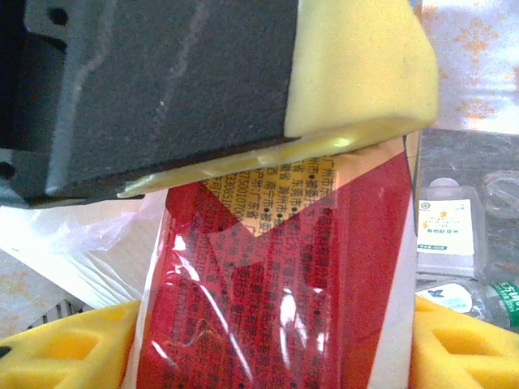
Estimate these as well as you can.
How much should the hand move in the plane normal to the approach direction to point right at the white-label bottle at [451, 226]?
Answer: 22.3 centimeters right, 12.8 centimeters down
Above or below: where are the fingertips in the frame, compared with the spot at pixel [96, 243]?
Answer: below
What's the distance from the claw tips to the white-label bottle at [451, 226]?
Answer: 35.8 centimeters
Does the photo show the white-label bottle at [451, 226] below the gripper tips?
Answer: no
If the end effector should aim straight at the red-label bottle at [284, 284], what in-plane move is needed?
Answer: 0.4 centimeters right, 2.8 centimeters up
